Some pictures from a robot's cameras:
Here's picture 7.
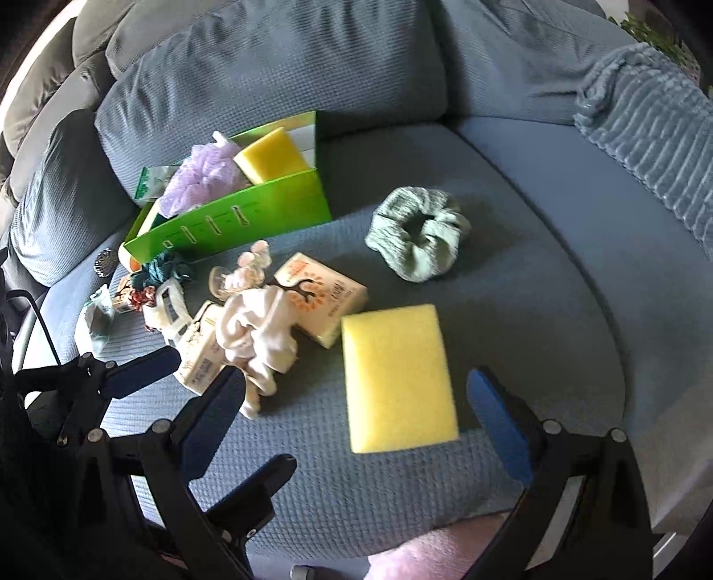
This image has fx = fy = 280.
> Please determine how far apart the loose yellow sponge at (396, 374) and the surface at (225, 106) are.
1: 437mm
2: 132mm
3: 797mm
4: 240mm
1
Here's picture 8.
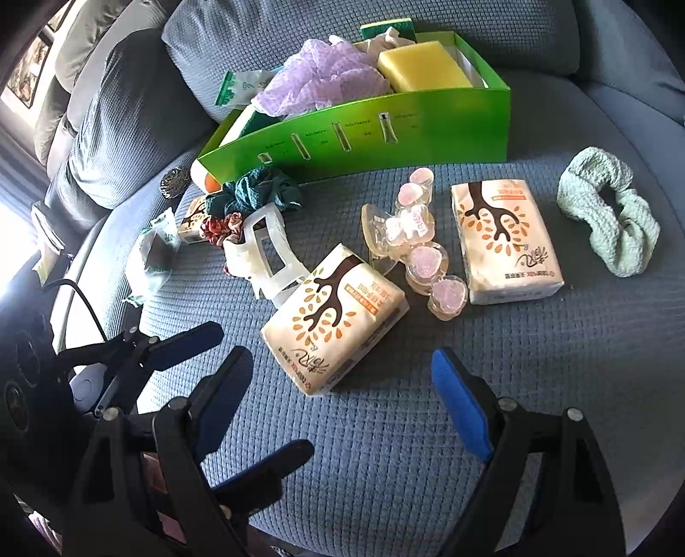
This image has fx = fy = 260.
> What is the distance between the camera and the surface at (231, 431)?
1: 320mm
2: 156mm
2
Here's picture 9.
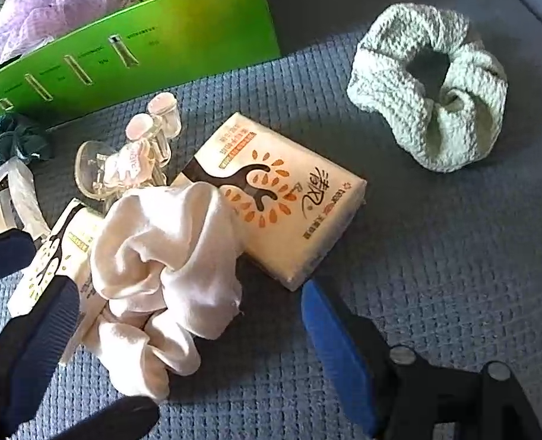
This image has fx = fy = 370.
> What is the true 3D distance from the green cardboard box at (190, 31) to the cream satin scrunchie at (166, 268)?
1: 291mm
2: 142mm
2
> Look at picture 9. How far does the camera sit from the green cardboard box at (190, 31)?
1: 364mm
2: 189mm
2
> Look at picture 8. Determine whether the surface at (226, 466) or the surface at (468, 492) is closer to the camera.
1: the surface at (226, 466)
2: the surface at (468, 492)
2
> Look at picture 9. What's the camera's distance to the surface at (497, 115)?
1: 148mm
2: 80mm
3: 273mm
1
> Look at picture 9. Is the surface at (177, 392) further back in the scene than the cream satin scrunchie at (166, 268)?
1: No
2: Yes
2
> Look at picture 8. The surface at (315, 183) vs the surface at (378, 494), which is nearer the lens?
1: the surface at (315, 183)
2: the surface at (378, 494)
2
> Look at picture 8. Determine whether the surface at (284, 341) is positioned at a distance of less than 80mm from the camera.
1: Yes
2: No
2
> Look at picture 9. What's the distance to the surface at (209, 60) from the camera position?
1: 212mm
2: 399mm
1
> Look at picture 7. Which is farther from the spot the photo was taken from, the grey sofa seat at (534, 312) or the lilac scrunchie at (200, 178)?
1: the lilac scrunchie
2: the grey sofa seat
1
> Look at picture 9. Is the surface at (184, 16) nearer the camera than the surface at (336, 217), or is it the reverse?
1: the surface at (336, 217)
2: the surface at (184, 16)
1
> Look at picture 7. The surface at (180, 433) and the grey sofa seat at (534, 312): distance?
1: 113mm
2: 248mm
2
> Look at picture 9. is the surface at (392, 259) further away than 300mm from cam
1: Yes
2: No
2
